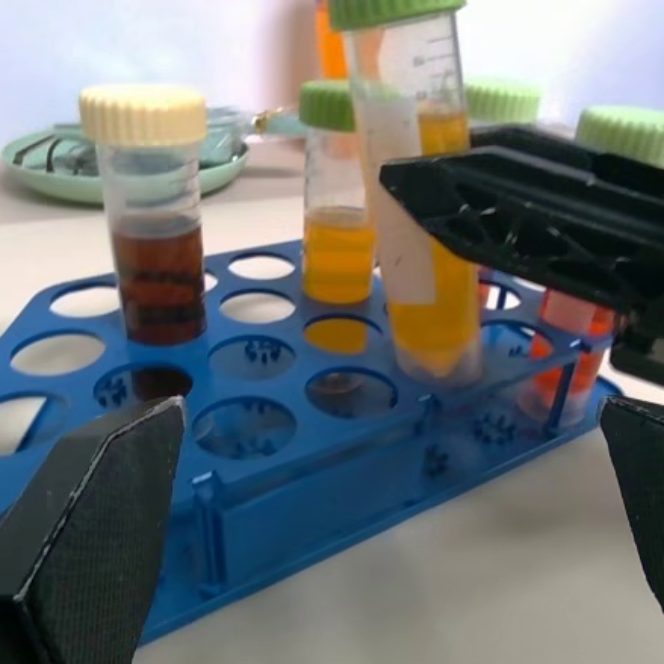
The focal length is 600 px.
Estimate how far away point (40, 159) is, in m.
0.466
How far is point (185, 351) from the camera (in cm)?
19.4
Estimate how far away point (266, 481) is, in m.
0.153
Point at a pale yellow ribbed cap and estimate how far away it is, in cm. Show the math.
Position in the image: (130, 114)
Edges: (80, 115), (204, 115)
Span in the image = 204 - 80 = 124 px
True span ~ 3.2 cm
Depth = focal length * true span / span in the image = 600 * 3.2 / 124 = 15.5 cm
